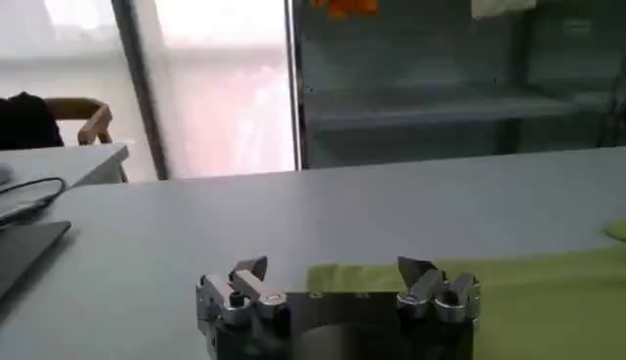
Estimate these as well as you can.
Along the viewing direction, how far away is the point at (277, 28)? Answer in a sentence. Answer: It's about 5 ft away.
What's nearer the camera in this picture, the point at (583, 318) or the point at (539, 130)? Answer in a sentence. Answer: The point at (583, 318) is the nearer one.
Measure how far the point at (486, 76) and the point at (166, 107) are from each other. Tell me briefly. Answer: ~5 ft
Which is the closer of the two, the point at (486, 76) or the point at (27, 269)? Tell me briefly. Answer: The point at (27, 269).
